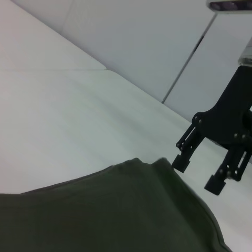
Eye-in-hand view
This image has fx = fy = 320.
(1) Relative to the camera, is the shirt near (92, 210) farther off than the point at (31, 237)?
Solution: yes
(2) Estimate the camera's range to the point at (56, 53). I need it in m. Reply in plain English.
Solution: The point at (56, 53) is at a depth of 0.728 meters.
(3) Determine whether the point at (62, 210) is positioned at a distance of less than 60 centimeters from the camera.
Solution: yes
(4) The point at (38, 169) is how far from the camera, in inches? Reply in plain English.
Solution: The camera is separated from the point at (38, 169) by 13.7 inches.
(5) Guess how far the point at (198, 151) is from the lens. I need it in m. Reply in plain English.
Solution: Looking through the camera, the point at (198, 151) is about 0.653 meters away.
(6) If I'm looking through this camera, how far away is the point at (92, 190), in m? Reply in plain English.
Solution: The camera is separated from the point at (92, 190) by 0.361 meters.
